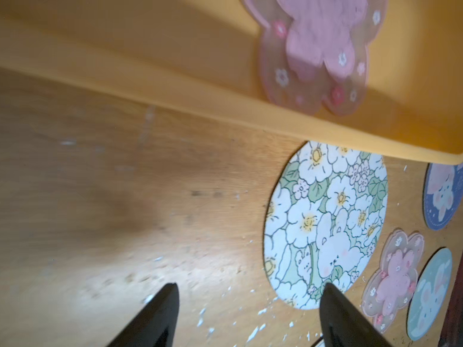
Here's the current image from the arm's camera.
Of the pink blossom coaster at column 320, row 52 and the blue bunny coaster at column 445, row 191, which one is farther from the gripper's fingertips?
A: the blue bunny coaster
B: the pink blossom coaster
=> A
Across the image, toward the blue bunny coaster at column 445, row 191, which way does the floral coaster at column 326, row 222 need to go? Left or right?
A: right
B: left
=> A
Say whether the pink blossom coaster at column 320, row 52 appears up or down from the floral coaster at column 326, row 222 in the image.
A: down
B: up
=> B
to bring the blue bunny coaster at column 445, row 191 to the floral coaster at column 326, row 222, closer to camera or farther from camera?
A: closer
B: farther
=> A
